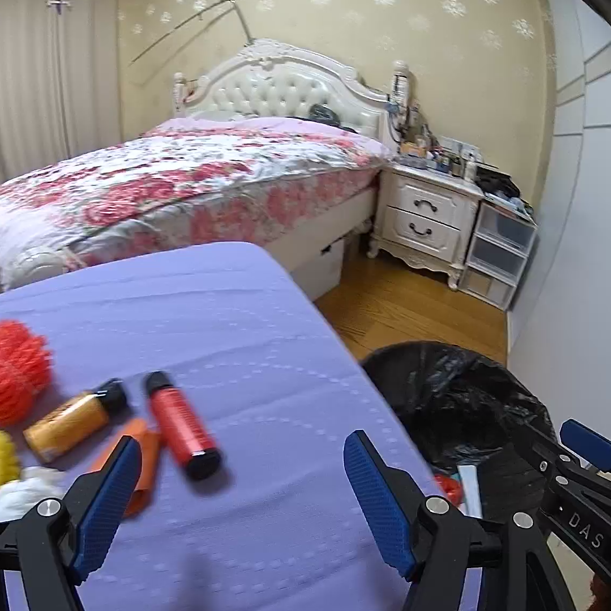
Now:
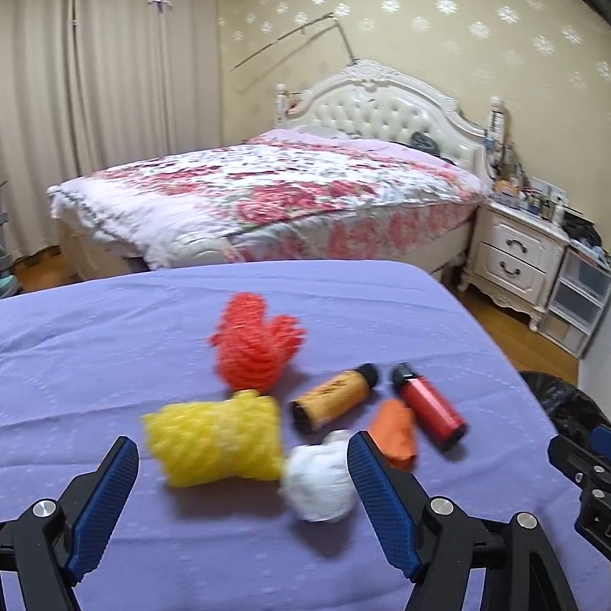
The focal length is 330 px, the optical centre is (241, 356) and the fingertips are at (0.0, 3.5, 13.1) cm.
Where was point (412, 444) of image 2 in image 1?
[144, 474]
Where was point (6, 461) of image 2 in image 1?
out of view
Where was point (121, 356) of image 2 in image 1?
out of view
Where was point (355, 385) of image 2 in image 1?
[85, 408]
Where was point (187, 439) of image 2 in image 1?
out of view
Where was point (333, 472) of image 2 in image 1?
[8, 513]
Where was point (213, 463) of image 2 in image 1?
out of view
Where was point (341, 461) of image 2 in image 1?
[16, 501]
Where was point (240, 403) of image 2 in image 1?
out of view
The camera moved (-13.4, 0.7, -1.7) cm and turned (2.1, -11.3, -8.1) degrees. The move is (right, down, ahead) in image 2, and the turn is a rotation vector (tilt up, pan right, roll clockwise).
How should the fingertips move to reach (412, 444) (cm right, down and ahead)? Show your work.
Match in image 1: (144, 474)
Lens distortion: too large to triangulate
Estimated depth ≈ 17.4 cm
Right of the camera ≈ 10.3 cm
Down from the camera ≈ 5.3 cm
From the fingertips = (right, down, depth) - fingertips = (10.3, 5.3, 17.4) - (0.0, 3.5, 13.1) = (10.3, 1.8, 4.3) cm
Between the fingers? no
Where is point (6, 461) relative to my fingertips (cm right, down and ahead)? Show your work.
Match in image 1: out of view, so can't triangulate
Estimated depth ≈ 19.0 cm
Right of the camera ≈ -17.6 cm
Down from the camera ≈ 7.8 cm
From the fingertips = (right, down, depth) - fingertips = (-17.6, 7.8, 19.0) - (0.0, 3.5, 13.1) = (-17.6, 4.3, 5.9) cm
Between the fingers? no
